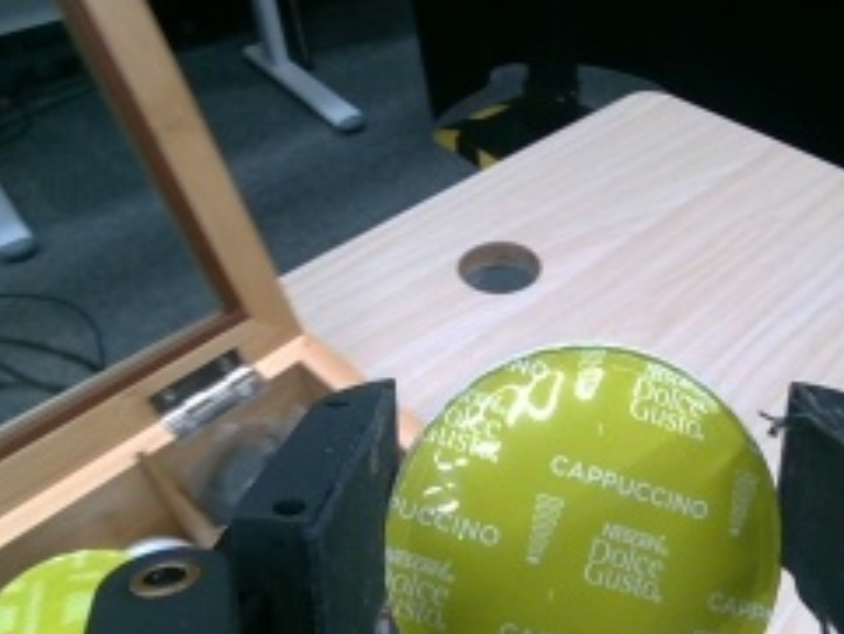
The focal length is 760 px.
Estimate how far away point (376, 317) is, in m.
0.432
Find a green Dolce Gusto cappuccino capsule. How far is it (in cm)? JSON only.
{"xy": [583, 530], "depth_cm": 8.5}
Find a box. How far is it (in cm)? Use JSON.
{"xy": [68, 481], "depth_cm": 26.4}
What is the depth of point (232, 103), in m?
1.912
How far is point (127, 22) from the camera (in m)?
0.251
